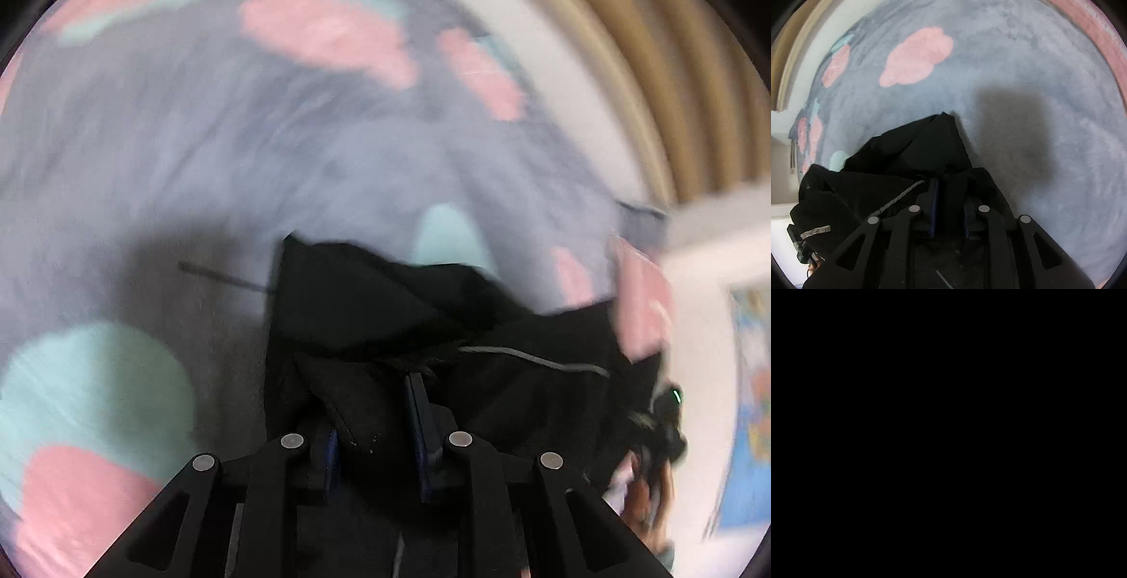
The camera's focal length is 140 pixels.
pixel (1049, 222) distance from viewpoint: 10.5 cm
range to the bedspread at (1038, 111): 11.8 cm
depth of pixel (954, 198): 9.8 cm
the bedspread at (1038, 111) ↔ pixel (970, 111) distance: 7.4 cm
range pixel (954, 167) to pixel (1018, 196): 7.3 cm
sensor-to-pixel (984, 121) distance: 13.6 cm
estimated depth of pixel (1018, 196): 12.0 cm
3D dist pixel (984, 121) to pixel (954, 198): 8.3 cm
